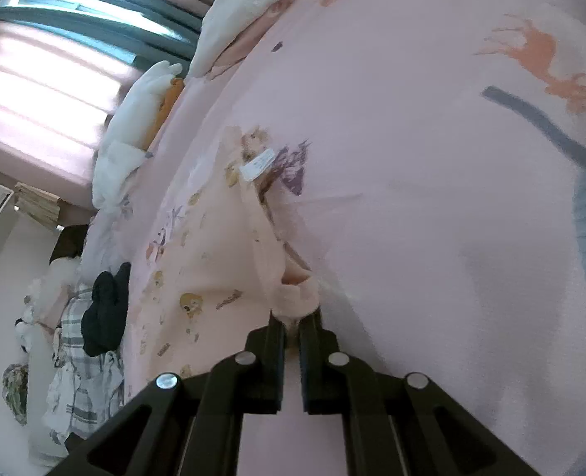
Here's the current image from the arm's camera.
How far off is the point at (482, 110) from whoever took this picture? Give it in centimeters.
Around 7.3 cm.
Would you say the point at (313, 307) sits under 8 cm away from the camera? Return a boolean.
false
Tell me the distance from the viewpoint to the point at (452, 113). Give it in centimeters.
The point at (452, 113) sits about 8.4 cm away.
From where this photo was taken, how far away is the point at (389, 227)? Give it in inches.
Estimated at 3.8 in.
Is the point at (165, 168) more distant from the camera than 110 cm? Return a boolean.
false
